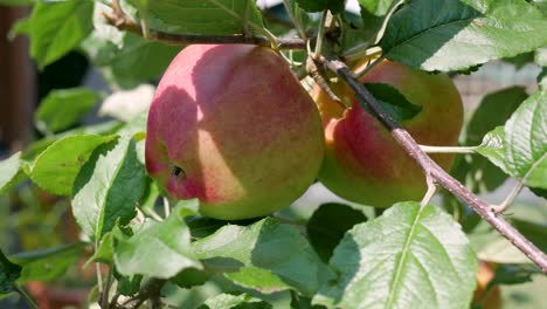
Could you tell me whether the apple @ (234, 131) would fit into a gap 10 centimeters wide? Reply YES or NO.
YES
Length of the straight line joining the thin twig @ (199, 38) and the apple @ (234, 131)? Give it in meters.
about 0.044 meters
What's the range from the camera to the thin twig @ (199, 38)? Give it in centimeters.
about 48.1 centimeters
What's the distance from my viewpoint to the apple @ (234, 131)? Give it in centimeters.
about 49.6 centimeters
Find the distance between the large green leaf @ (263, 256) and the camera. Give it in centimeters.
about 46.3 centimeters
